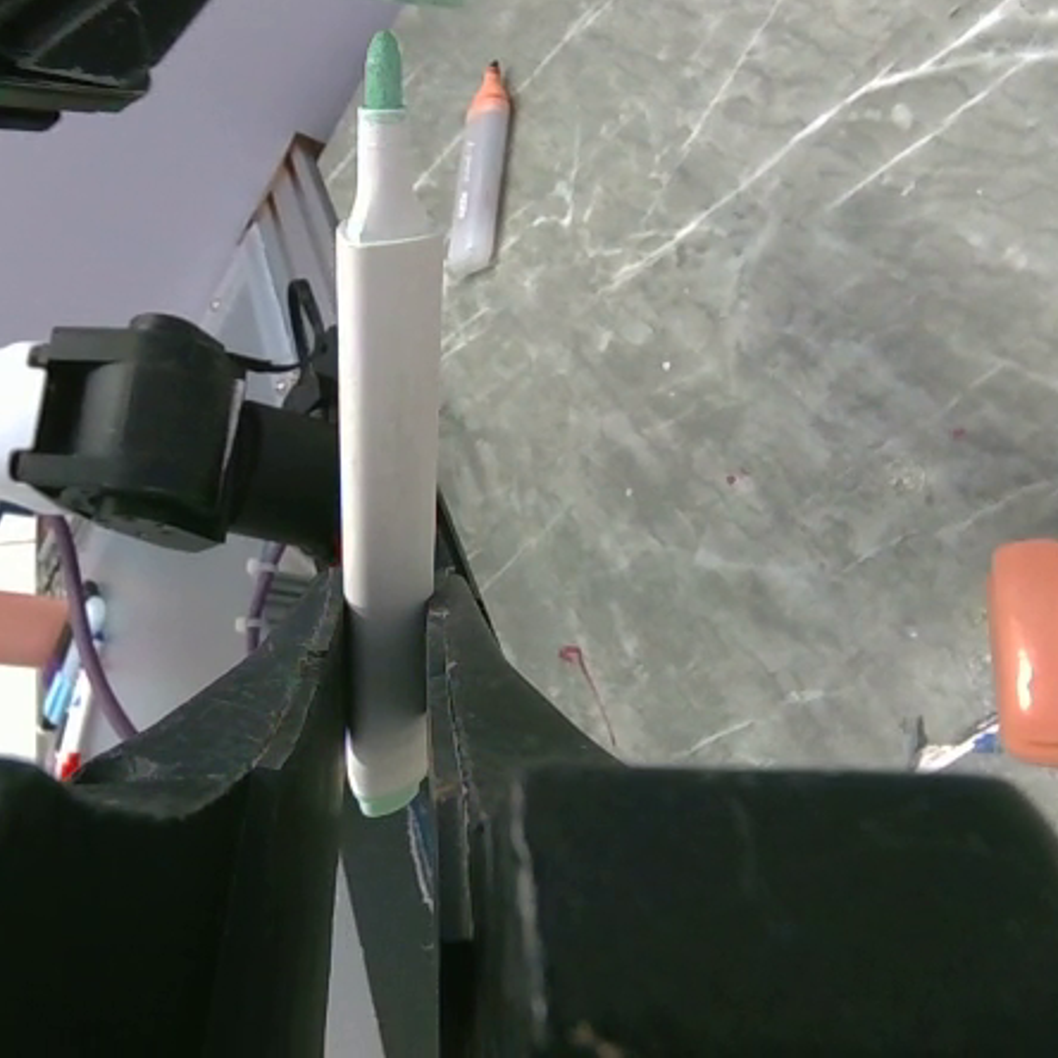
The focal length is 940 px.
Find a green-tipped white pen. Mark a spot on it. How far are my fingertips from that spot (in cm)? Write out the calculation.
Where the fingertips would meet: pixel (389, 597), depth ≈ 14.9 cm
Green-tipped white pen: pixel (387, 241), depth ≈ 10.4 cm
Forward = object depth − fingertip depth = 10.4 − 14.9 = -4.5 cm
Right of the fingertips ≈ 0.1 cm
Down from the fingertips ≈ -4.5 cm
Distance = √(forward² + right² + down²) = √((-4.5)² + 0.1² + (-4.5)²) = 6.4 cm
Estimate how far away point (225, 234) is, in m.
0.676
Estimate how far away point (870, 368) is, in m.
0.253
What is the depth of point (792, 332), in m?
0.276
